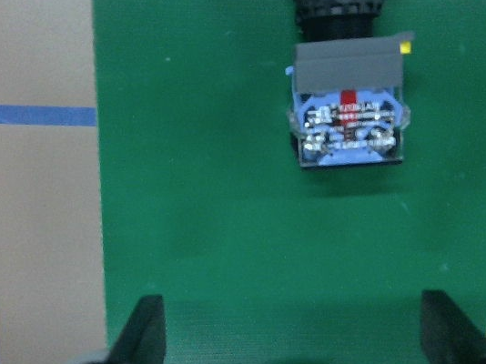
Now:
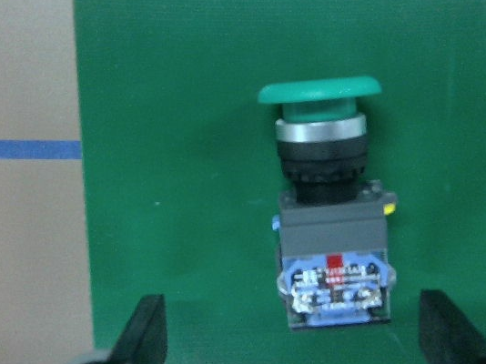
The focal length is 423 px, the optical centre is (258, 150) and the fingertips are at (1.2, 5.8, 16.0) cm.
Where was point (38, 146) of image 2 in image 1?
[46, 113]
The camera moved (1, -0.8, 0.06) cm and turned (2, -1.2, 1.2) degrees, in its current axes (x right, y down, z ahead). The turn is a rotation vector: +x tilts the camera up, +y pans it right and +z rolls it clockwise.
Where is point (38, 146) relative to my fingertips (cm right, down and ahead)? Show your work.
In image 1: (46, 113)
Lens distortion: small
Corrected for the turn = (46, 113) rotated by (-2, 1.2, -1.2) degrees = (57, 132)
Parallax in x = 57 - 38 = 19 px
Pixels from centre = 57 - 258 = -201 px
Depth = (focal length * move right - pixels from centre * move ahead) / parallax = (423 * 1 - (-201) * 0.06) / 19 = (423 - (-12.06)) / 19 = 435.06 / 19 = 22.9 cm
Right of the camera = (x - centre x) * depth / focal length = (38 - 258) * 22.9 / 423 = -11.9 cm
Down from the camera = (y - centre y) * depth / focal length = (146 - 150) * 22.9 / 423 = -0.2 cm
Offset = (right, down, depth) - fingertips = (-11.9, -0.2, 22.9) - (1.2, 5.8, 16.0) = (-13.1, -6.0, 6.9) cm
Between the fingers? no
